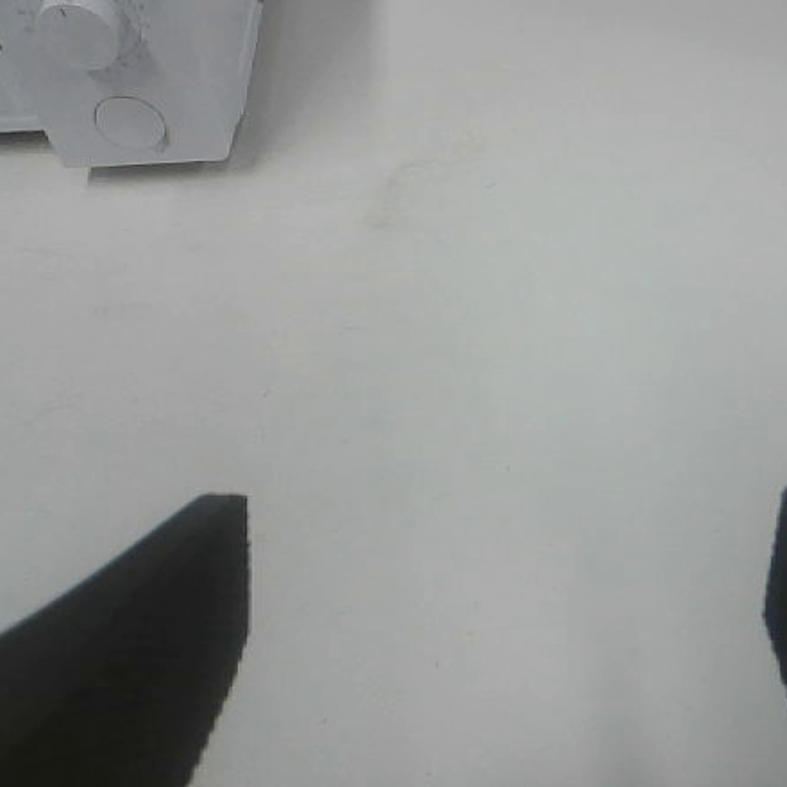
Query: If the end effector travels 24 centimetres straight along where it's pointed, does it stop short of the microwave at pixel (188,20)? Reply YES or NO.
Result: YES
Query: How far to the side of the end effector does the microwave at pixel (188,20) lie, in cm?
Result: 15.0 centimetres left
